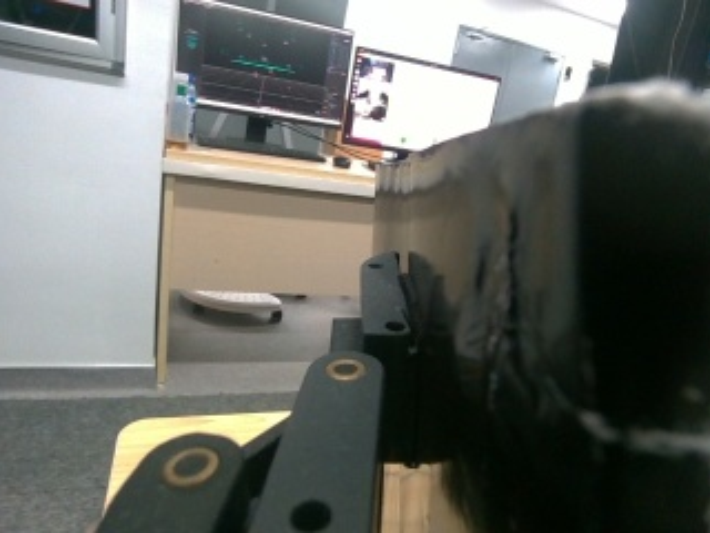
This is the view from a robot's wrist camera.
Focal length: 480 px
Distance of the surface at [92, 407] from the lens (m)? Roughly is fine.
1.4 metres
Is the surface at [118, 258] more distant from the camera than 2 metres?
nope
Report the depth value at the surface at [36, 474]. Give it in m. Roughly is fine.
1.1 metres
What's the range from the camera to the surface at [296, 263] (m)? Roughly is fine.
1.6 metres
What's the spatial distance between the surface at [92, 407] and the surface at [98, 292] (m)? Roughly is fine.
0.3 metres
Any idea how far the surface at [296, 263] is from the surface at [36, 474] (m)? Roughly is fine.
0.9 metres
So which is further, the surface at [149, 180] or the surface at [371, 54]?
the surface at [371, 54]
